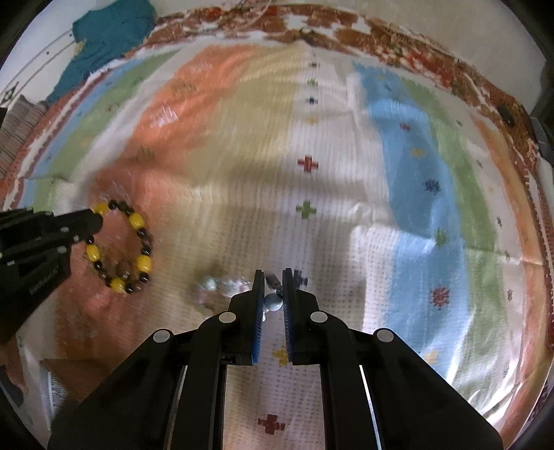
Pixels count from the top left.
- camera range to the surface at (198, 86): 25 cm
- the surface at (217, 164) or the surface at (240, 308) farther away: the surface at (217, 164)
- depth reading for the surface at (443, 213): 17 cm
